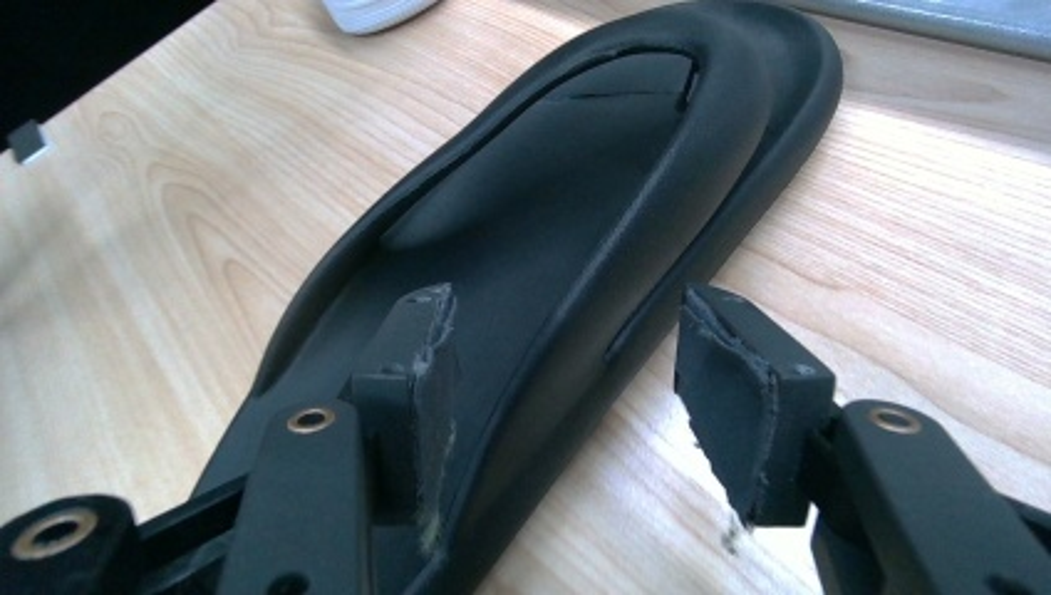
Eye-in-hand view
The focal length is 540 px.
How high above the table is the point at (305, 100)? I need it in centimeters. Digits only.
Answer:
0.0
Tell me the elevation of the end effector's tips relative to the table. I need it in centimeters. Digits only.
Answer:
5.6
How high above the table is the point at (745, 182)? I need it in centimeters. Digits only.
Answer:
1.5
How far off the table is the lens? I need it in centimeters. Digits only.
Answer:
15.4
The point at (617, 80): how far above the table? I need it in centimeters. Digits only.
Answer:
1.6
